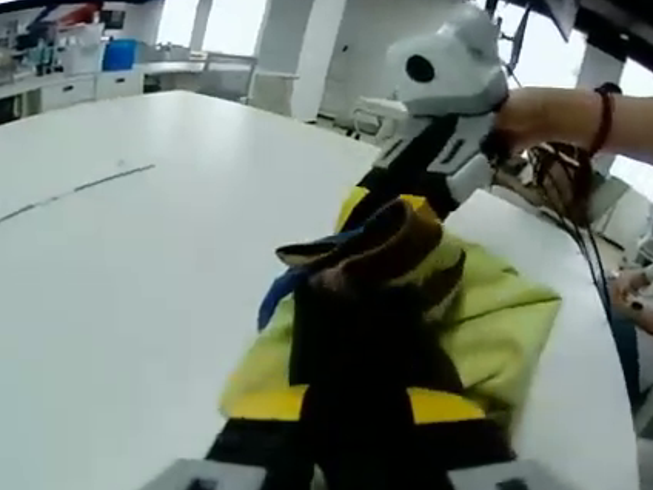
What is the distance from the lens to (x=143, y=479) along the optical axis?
3.71 inches

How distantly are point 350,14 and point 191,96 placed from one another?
4737 millimetres

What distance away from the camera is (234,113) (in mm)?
713

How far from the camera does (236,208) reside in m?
0.316

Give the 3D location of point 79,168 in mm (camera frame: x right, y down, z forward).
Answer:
(-325, -100, 326)

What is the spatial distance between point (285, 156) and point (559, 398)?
1.530 feet

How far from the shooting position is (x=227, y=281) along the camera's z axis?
0.218 metres

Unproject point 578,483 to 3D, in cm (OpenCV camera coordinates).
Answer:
(15.0, 14.6, 11.1)

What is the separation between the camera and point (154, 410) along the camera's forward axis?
125mm

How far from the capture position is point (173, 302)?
0.188 meters

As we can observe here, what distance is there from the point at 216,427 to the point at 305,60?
4407 millimetres

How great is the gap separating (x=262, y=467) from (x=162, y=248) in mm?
210

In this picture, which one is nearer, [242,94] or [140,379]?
[140,379]

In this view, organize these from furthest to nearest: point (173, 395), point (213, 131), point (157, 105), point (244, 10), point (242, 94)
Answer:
point (244, 10), point (242, 94), point (157, 105), point (213, 131), point (173, 395)

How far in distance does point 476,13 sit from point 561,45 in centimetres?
485.7

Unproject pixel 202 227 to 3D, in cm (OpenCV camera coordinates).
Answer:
(-11.0, -1.6, 27.4)

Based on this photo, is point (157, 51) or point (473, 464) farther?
point (157, 51)

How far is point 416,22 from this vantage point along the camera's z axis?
388.6 centimetres

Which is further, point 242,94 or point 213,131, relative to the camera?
point 242,94

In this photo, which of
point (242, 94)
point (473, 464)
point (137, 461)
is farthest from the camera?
point (242, 94)

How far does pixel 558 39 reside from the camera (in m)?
2.924

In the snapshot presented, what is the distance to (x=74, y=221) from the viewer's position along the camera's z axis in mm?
237

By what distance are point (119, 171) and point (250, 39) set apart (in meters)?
5.528
